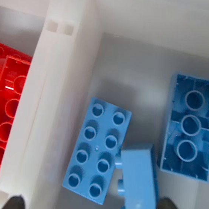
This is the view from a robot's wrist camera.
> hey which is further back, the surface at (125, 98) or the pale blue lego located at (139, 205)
surface at (125, 98)
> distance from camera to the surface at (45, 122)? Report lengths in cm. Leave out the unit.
13.2
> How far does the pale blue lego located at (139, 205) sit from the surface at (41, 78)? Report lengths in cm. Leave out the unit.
9.7
